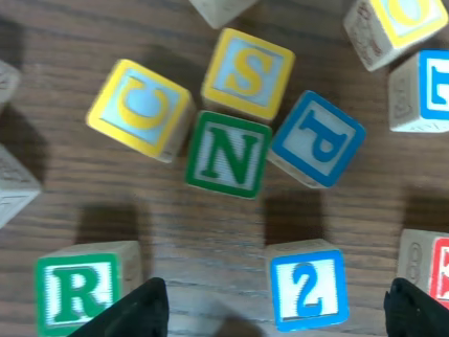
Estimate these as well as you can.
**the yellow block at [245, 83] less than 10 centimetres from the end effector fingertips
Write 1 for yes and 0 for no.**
1

